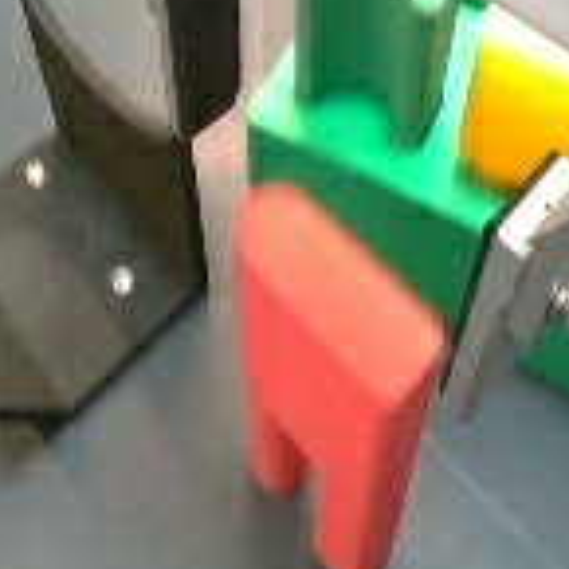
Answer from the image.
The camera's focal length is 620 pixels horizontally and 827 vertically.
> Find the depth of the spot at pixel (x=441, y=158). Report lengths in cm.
26.0 centimeters.
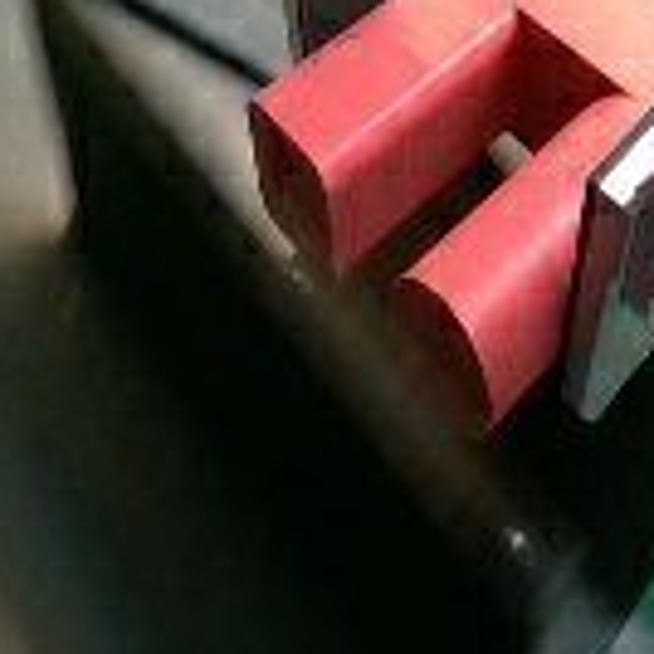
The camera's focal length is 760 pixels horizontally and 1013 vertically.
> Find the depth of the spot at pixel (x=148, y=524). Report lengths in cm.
11.4 centimeters.
